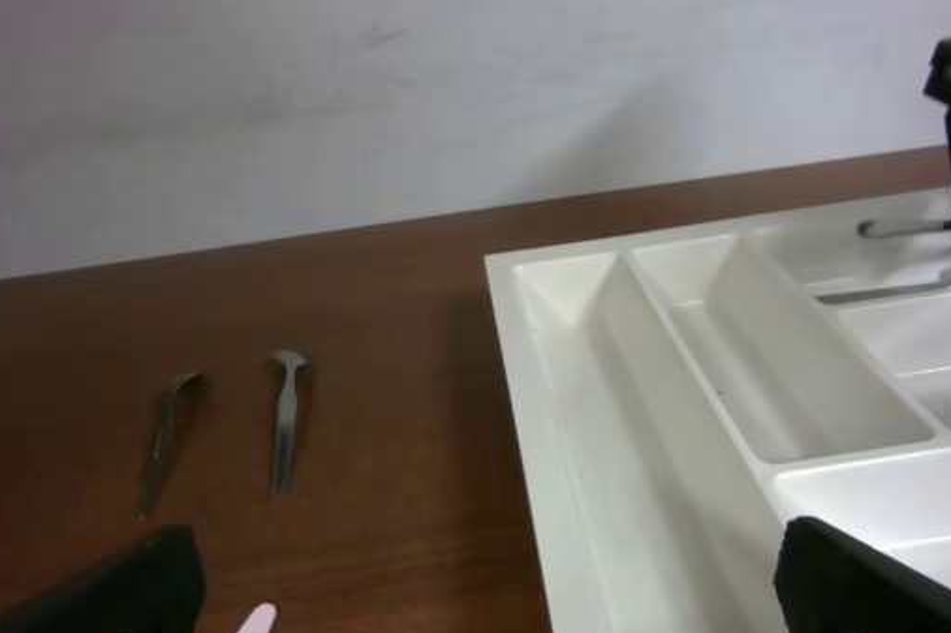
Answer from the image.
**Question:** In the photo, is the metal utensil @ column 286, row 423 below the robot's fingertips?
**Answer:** No

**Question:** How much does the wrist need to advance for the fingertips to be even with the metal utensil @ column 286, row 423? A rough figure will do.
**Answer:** 9in

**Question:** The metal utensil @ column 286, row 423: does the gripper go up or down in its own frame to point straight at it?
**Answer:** Down

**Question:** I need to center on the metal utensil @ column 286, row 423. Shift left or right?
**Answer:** Left

